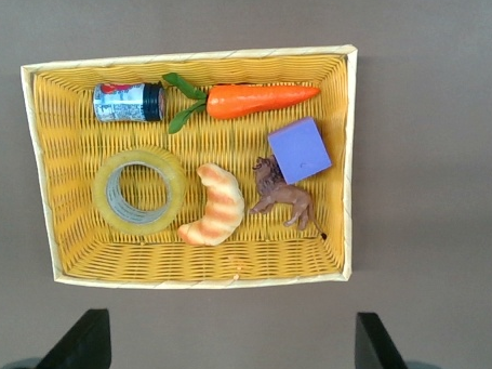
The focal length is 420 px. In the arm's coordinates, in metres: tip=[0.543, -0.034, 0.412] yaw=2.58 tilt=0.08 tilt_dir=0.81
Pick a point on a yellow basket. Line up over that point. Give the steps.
Yellow basket: pixel (191, 60)
Where the gripper would land: (257, 156)
Error right in the image ≈ -0.074 m
Error up in the image ≈ 0.123 m
Image right, in the arm's axes = (cos(yaw), sin(yaw)) = (cos(2.58), sin(2.58)) = (-0.846, 0.533)
Image up, in the arm's axes = (-sin(yaw), cos(yaw)) = (-0.533, -0.846)
Move = error right × image right + error up × image up = -0.074 × (-0.846, 0.533) + 0.123 × (-0.533, -0.846) = (-0.003, -0.143) m
New position = tip + move = (0.543, -0.034) + (-0.003, -0.143) = (0.540, -0.177) m
Distance to move = √((-0.003)² + (-0.143)²) = 0.143 m
Already lined up (within 0.02 m)? 0.143 ≥ 0.02, so no
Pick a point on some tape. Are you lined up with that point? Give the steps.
Tape: pixel (140, 193)
Where the gripper would land: (257, 156)
Error right in the image ≈ -0.164 m
Error up in the image ≈ -0.051 m
Image right, in the arm's axes = (cos(yaw), sin(yaw)) = (cos(2.58), sin(2.58)) = (-0.846, 0.533)
Image up, in the arm's axes = (-sin(yaw), cos(yaw)) = (-0.533, -0.846)
Move = error right × image right + error up × image up = -0.164 × (-0.846, 0.533) + (-0.051) × (-0.533, -0.846) = (0.166, -0.044) m
New position = tip + move = (0.543, -0.034) + (0.166, -0.044) = (0.709, -0.078) m
Distance to move = √(0.166² + (-0.044)²) = 0.172 m
Lined up (within 0.02 m)? 0.172 ≥ 0.02, so no
